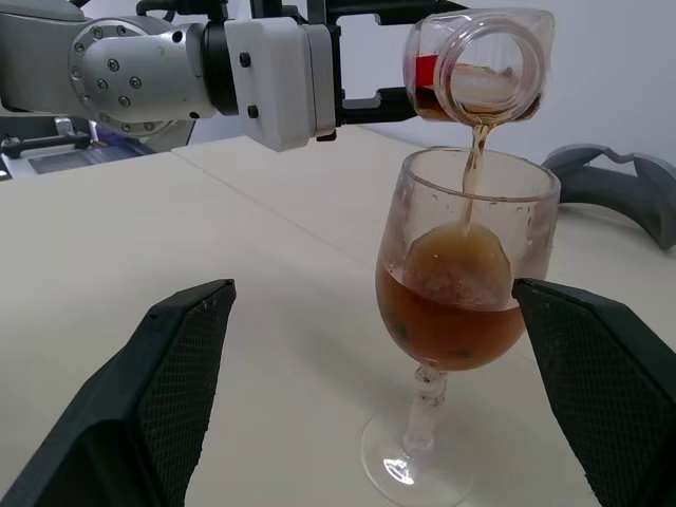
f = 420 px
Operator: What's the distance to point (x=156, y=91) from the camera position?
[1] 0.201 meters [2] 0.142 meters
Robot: 1
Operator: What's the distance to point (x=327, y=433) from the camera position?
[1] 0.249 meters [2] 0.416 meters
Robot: 1
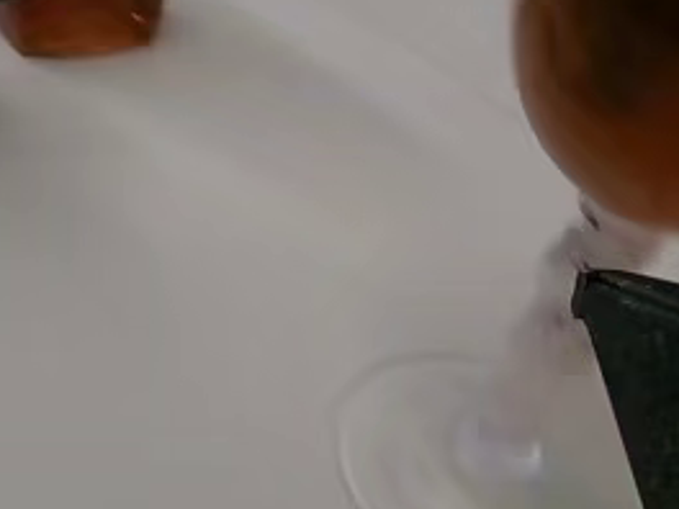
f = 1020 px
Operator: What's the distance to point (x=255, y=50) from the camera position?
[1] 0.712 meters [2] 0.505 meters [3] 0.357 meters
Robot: 3
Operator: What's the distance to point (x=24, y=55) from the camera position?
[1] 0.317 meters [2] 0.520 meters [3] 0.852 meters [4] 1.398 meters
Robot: 1
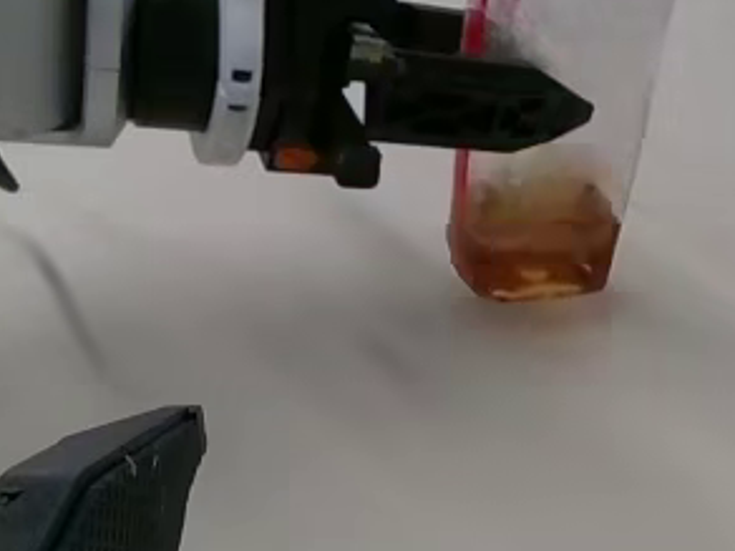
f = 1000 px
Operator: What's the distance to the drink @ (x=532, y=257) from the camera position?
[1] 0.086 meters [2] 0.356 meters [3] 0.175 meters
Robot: 2
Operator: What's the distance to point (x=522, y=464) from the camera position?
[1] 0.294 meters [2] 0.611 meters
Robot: 1
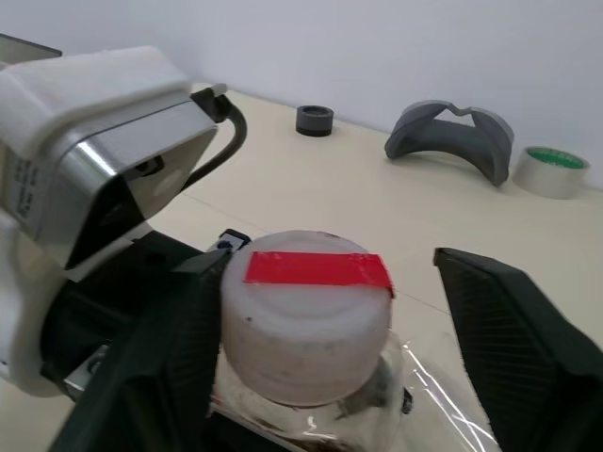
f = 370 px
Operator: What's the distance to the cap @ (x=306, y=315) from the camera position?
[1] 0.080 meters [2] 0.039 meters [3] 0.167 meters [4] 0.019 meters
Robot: 1
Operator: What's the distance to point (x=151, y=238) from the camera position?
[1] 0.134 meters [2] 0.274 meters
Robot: 1
